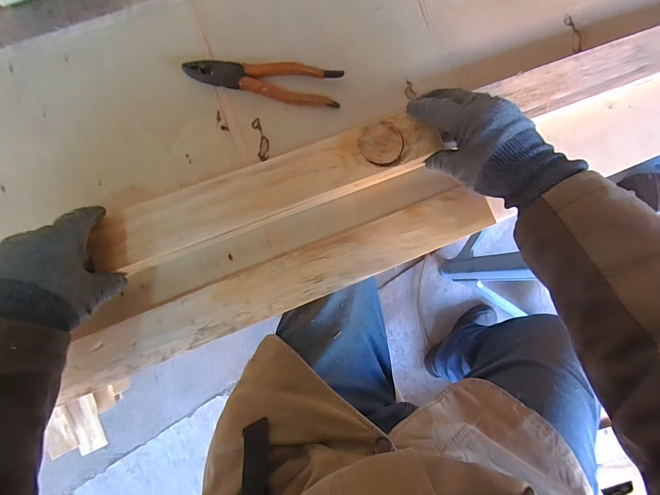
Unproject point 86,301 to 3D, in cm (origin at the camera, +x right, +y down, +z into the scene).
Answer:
(-22.5, 5.0, 30.0)

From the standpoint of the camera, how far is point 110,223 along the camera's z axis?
1.152 ft

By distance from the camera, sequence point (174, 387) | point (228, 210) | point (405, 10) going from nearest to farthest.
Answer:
point (228, 210)
point (405, 10)
point (174, 387)

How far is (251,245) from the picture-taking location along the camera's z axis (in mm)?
401

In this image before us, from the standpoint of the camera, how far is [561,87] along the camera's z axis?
1.346 feet

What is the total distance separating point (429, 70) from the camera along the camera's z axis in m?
0.437

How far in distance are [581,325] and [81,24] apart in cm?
63.9

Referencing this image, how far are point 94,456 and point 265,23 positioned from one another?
3.902ft

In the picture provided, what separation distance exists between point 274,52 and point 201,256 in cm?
28.0

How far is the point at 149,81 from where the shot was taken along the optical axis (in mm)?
409

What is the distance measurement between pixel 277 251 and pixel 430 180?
0.212m

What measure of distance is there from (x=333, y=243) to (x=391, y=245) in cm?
7.1

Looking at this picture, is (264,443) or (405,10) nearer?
(264,443)

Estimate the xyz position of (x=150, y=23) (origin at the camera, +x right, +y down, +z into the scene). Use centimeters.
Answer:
(-22.6, -28.3, 40.9)

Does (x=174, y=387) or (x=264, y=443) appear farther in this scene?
(x=174, y=387)

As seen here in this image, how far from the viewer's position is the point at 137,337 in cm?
36.2

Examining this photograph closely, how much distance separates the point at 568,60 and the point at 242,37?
16.64 inches

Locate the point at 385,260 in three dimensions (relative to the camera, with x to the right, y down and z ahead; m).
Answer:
(0.068, 0.016, 0.394)

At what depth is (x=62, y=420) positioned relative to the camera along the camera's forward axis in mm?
798

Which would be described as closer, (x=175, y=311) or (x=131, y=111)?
(x=175, y=311)

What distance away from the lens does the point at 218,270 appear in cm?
39.5

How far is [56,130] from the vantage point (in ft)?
1.310

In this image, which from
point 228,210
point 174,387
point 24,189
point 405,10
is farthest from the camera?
point 174,387
